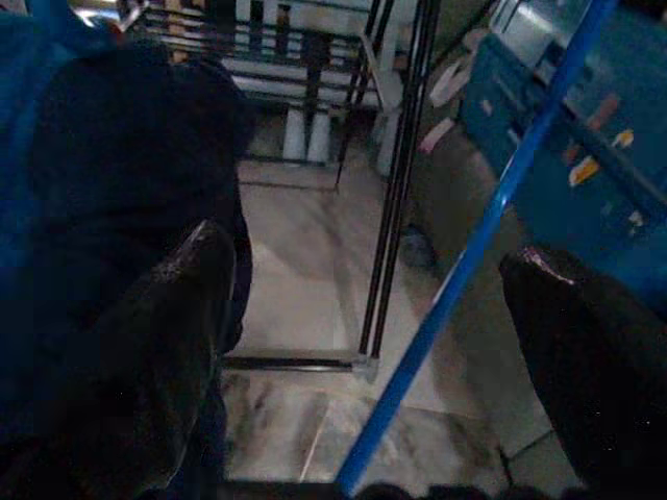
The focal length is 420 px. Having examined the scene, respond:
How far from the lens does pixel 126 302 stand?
2.80 inches

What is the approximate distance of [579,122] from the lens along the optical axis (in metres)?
0.512

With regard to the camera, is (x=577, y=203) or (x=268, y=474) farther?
(x=268, y=474)

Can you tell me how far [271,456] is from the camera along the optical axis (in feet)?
2.417

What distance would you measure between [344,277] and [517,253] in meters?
0.936

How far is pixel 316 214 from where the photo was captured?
1178 millimetres

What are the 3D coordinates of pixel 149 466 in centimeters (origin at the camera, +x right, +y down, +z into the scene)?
(-2.9, 3.5, 6.6)

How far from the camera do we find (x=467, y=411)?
839 millimetres

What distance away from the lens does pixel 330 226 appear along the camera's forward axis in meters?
1.152

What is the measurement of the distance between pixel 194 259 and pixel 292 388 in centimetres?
79.6

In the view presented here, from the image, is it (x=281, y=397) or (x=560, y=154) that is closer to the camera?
(x=560, y=154)

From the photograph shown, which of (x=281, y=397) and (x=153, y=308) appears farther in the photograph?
(x=281, y=397)

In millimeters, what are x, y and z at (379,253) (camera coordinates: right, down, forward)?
(85, 17, 784)

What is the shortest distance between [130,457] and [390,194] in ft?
2.296

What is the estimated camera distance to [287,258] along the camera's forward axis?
3.431ft

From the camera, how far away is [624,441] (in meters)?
0.064

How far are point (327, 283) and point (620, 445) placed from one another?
0.947 m

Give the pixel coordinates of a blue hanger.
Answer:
(490, 219)
